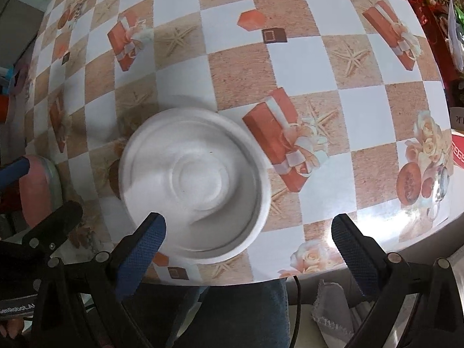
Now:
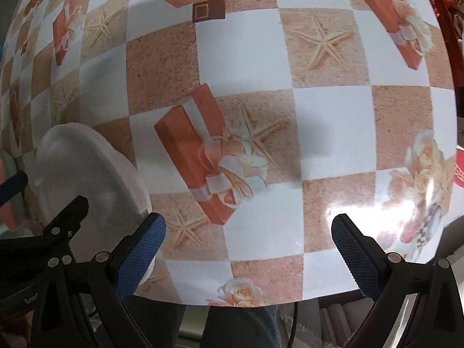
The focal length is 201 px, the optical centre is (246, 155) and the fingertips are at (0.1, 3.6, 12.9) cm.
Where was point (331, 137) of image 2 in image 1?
[365, 121]
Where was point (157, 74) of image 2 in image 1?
[241, 80]
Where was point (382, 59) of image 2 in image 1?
[389, 66]
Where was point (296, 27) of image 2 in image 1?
[334, 49]
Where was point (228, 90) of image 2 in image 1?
[297, 92]
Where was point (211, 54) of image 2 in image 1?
[282, 67]
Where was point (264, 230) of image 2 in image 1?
[328, 193]
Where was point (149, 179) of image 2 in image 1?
[238, 161]
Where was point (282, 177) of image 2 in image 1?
[338, 150]
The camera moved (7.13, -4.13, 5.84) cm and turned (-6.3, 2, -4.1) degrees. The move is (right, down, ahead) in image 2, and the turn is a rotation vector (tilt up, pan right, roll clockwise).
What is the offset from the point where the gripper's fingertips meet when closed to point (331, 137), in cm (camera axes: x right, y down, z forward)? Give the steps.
Same point in image 1: (365, 121)
Lens distortion: too large to triangulate
Depth by eye ~ 15.3 cm
Right of the camera ~ 6.9 cm
Down from the camera ~ -1.5 cm
Offset = (right, down, depth) - fingertips = (6.9, -1.5, 15.3) - (0.1, 3.6, 12.9) = (6.8, -5.1, 2.4) cm
Would closing now pinch that exact spot? no
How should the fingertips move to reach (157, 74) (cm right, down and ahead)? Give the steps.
Same point in image 1: (241, 80)
Lens distortion: too large to triangulate
Depth by eye ~ 15.2 cm
Right of the camera ~ -7.8 cm
Down from the camera ~ -7.1 cm
Offset = (right, down, depth) - fingertips = (-7.8, -7.1, 15.2) - (0.1, 3.6, 12.9) = (-7.9, -10.7, 2.3) cm
Would closing now pinch that exact spot? no
